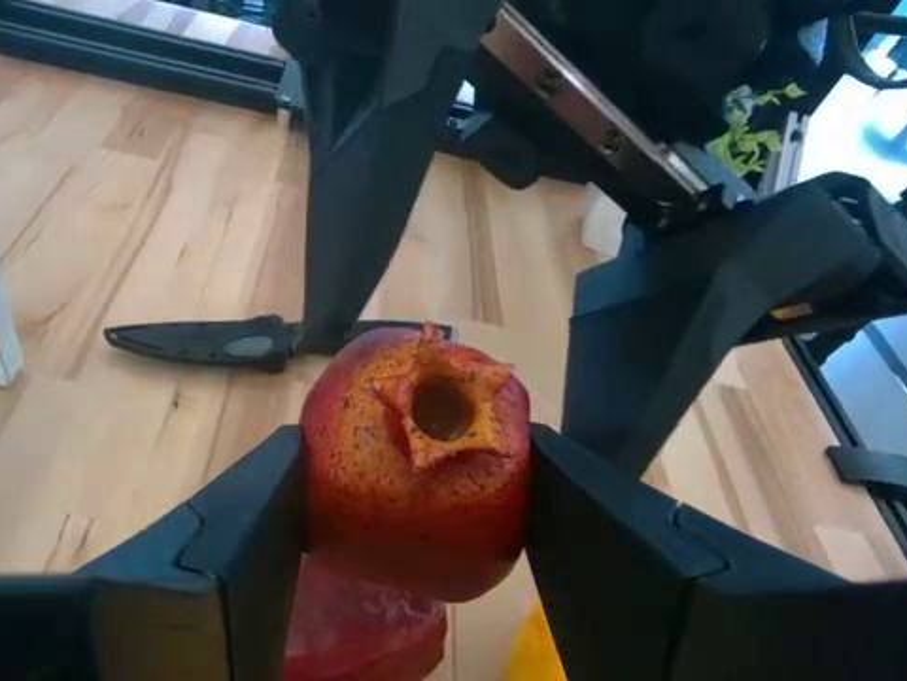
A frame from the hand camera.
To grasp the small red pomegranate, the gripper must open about 3.4cm.
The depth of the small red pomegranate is 9.7cm.
